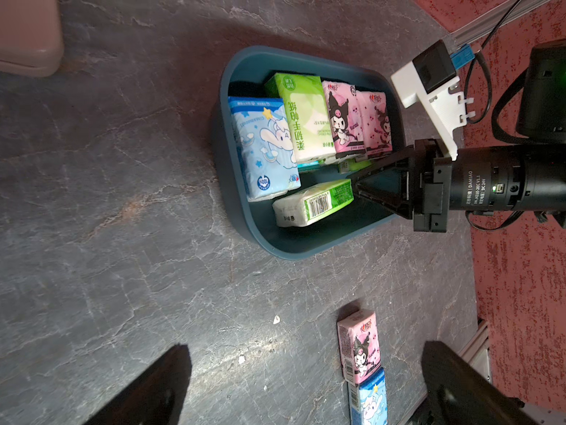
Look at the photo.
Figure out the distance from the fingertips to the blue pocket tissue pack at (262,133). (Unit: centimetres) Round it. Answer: I'd put it at 15 cm.
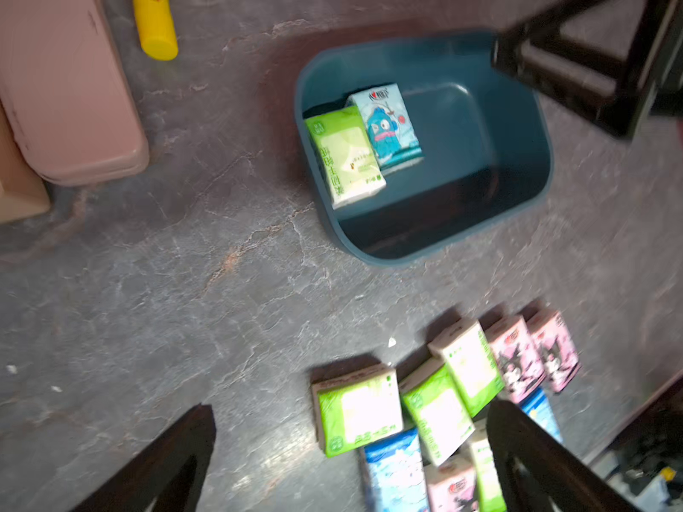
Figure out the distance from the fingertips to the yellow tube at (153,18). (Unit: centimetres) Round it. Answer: I'd put it at 29 cm.
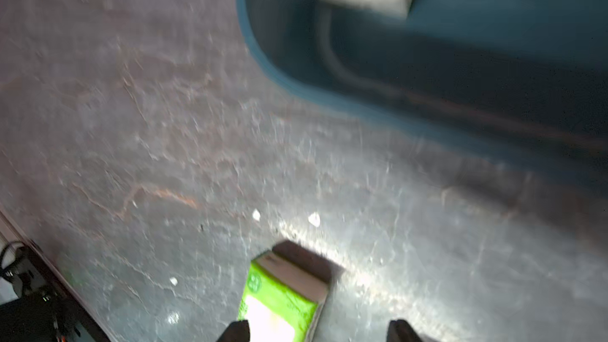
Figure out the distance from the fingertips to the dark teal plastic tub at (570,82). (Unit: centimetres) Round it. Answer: I'd put it at 15 cm.
